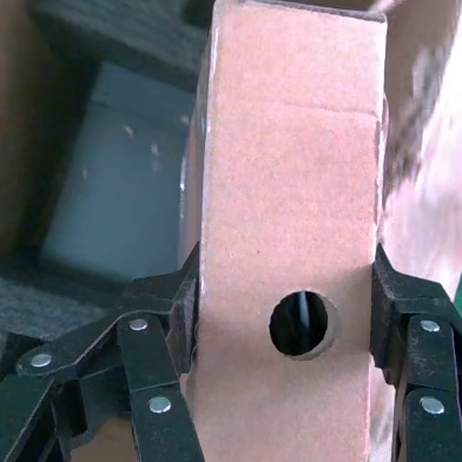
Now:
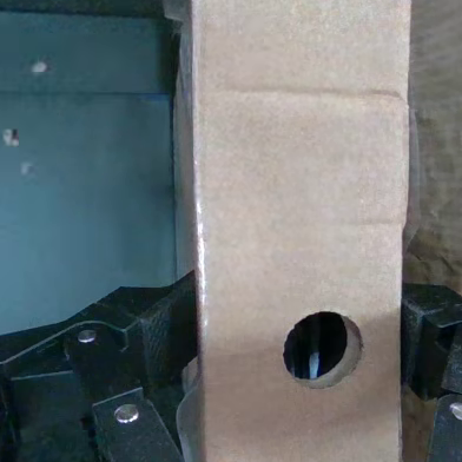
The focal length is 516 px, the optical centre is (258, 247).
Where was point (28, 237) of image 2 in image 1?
[131, 193]
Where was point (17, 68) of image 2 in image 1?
[165, 106]
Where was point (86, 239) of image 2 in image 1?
[159, 207]
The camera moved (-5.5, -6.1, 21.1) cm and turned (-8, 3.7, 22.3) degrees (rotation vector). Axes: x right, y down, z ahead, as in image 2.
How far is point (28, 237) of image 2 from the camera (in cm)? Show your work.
Same point in image 1: (131, 193)
Lens distortion: small
Without the rotation = (131, 193) rotated by (8, -3.7, -22.3) degrees = (68, 180)
Shift in y = 180 - 237 = -57 px
Pixels from centre = 180 - 247 = -67 px
Depth = (focal length * move down - pixels from centre * move ahead) / shift = (516 * (-6.1) - (-67) * 21.1) / (-57) = (-3147.6 - (-1413.7)) / (-57) = -1733.9 / (-57) = 30.4 cm
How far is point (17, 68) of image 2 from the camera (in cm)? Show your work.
Same point in image 1: (165, 106)
Lens distortion: small
Without the rotation = (165, 106) rotated by (8, -3.7, -22.3) degrees = (62, 80)
Shift in x = 62 - 17 = 45 px
Pixels from centre = 62 - 258 = -196 px
Depth = (focal length * move right - pixels from centre * move ahead) / shift = (516 * (-5.5) - (-196) * 21.1) / 45 = (-2838 - (-4135.6)) / 45 = 1297.6 / 45 = 28.8 cm
